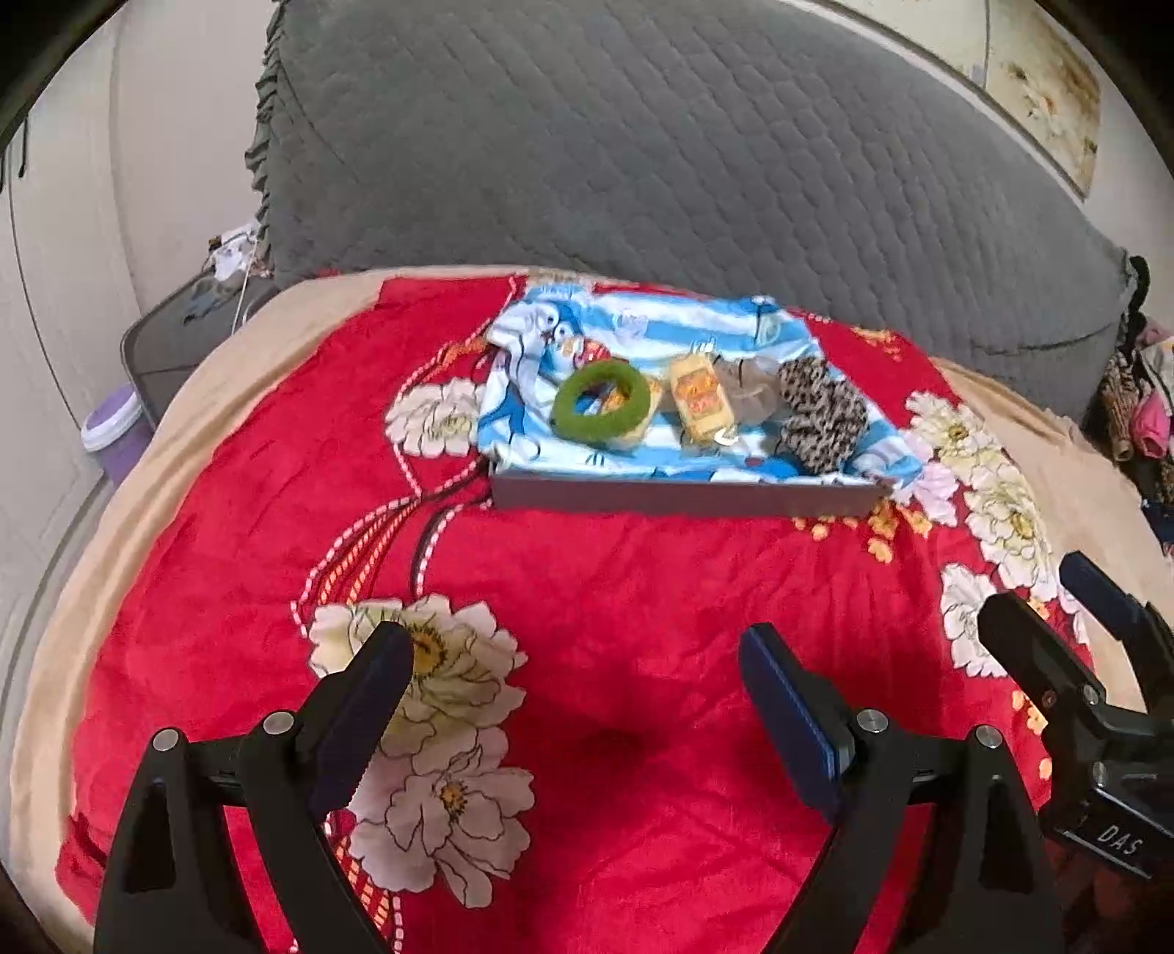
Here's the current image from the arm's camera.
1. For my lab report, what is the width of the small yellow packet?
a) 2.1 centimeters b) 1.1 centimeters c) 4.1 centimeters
c)
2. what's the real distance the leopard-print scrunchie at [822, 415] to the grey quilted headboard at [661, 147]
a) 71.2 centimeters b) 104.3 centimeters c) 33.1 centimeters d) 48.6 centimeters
d)
